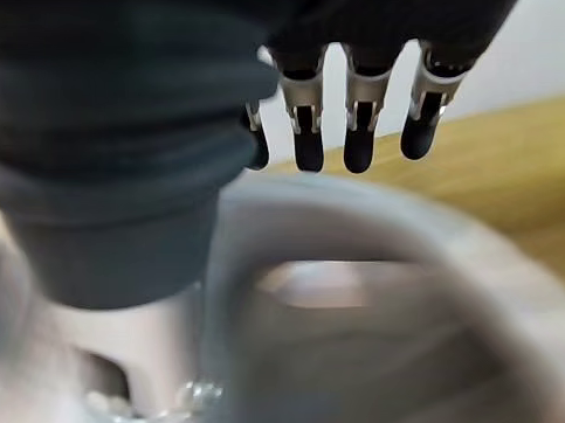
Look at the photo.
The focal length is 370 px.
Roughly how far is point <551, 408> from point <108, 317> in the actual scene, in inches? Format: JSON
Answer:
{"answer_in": 4.1}
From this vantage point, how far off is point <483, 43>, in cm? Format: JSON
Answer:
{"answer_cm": 8.3}
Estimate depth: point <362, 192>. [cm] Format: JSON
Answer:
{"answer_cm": 16.8}
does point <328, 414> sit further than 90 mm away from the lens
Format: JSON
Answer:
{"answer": true}
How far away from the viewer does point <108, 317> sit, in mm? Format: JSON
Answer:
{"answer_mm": 67}
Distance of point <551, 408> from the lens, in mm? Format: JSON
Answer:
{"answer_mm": 86}
